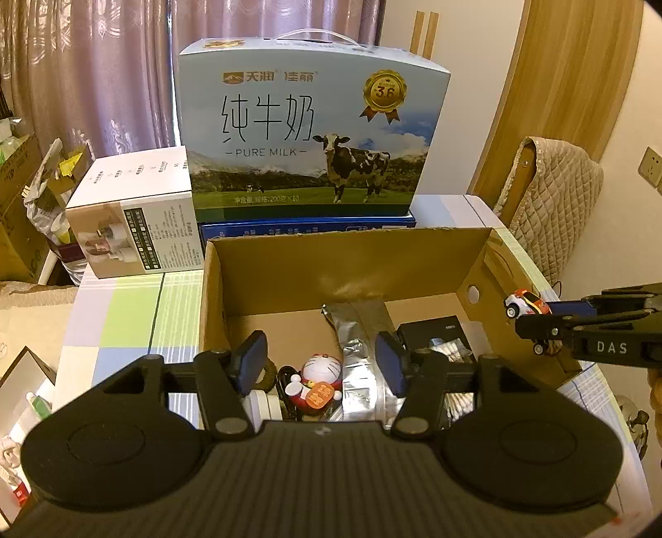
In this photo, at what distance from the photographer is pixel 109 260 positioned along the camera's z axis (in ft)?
1.17

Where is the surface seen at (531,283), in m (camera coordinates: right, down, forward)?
(0.232, 0.023, 0.287)

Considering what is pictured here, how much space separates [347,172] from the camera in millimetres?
339

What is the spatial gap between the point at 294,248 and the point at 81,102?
4.681 ft

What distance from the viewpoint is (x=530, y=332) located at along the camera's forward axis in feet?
0.63

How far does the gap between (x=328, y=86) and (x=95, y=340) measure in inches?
15.95

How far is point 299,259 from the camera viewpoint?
32.0 centimetres

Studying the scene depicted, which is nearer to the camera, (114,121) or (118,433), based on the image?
(118,433)

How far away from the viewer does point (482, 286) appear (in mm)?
376

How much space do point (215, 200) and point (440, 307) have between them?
0.33 metres

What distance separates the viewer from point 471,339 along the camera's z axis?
36.7cm

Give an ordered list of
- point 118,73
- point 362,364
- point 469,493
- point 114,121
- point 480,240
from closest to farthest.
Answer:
point 469,493
point 362,364
point 480,240
point 118,73
point 114,121

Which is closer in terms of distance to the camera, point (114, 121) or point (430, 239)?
point (430, 239)

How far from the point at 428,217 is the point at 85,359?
2.008ft

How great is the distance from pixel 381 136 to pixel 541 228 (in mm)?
620

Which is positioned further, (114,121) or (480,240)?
(114,121)

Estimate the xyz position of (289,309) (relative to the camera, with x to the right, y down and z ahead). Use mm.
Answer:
(-41, 59, 383)

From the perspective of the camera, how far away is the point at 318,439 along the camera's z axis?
0.184 ft

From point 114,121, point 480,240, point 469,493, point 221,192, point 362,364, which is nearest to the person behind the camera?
point 469,493

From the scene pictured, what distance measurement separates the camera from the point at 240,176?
0.32m

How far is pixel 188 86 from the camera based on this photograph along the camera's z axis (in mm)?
234

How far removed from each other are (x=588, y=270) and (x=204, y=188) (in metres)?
1.08

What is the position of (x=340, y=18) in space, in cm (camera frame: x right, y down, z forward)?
(7.0, -95.4, 93.4)
